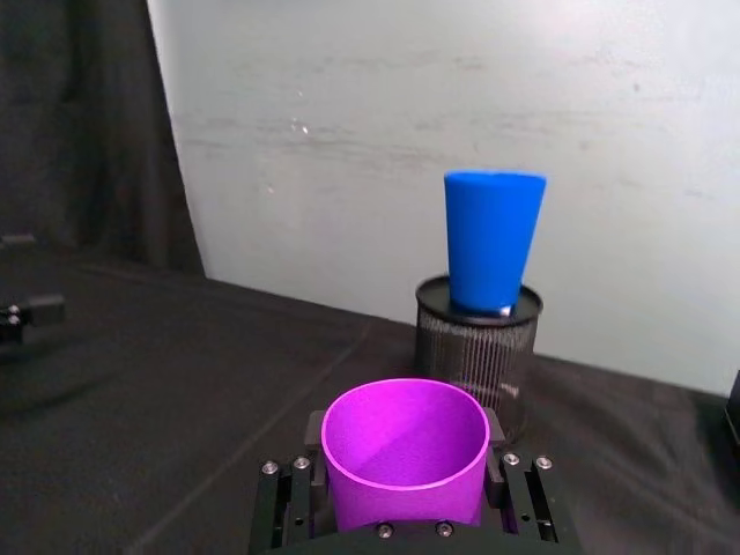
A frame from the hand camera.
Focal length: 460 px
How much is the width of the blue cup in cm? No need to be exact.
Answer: 5 centimeters
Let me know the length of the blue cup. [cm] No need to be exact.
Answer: 10 centimeters
